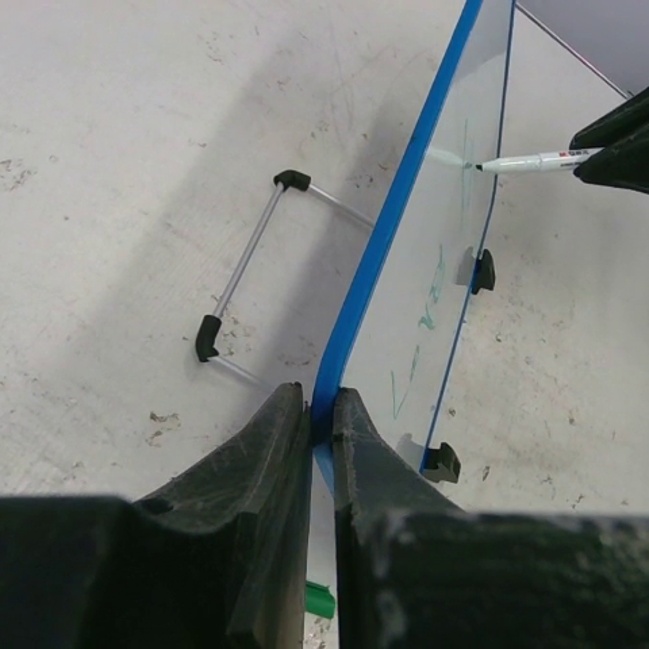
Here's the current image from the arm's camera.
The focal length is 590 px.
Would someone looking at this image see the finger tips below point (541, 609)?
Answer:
no
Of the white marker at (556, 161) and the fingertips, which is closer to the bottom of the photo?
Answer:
the fingertips
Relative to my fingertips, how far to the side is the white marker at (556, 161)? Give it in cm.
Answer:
11.2 cm right
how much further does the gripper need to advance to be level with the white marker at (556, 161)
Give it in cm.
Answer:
17.3 cm
